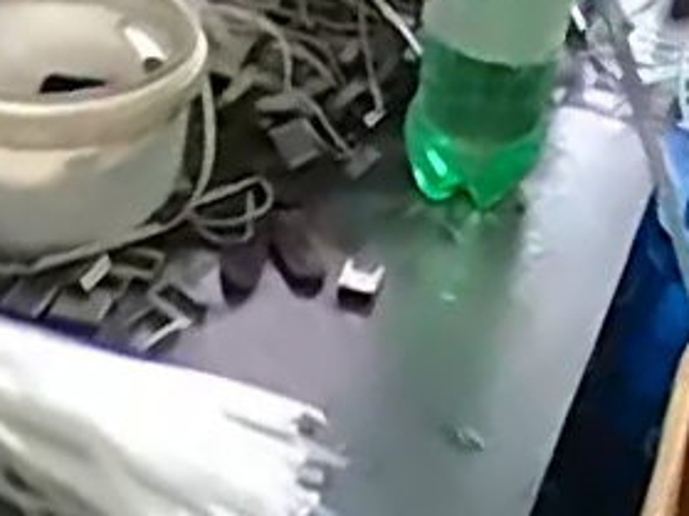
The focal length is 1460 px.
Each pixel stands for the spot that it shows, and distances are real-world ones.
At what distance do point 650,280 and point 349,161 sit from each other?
269mm

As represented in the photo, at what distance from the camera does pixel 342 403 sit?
94.6 centimetres

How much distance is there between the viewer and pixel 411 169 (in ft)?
3.738

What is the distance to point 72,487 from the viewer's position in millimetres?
812

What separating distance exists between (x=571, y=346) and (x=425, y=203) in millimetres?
160

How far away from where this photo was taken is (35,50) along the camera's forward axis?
115.5cm

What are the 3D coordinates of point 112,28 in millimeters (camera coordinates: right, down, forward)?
(-180, -178, 1135)

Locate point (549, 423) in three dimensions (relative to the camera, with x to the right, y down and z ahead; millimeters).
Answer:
(138, 111, 976)

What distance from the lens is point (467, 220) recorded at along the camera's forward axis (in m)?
1.131

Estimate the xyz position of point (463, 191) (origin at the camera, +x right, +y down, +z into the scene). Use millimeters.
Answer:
(93, -52, 1135)

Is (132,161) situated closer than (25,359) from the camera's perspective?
No

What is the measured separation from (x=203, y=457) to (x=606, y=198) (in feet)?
1.521

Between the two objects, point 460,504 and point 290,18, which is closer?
point 460,504

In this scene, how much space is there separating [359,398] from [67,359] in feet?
0.630

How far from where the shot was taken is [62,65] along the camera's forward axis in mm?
1154

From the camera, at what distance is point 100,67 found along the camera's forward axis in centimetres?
114.8

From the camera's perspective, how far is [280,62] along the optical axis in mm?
1138

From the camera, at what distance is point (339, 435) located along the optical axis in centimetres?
91.5

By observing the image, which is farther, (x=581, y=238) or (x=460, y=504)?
(x=581, y=238)

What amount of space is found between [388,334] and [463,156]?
0.183 meters

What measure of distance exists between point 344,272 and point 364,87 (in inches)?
8.26

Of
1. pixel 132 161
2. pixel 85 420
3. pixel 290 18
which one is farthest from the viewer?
pixel 290 18

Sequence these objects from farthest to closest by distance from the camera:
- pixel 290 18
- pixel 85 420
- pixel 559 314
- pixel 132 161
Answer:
pixel 290 18 > pixel 559 314 > pixel 132 161 > pixel 85 420
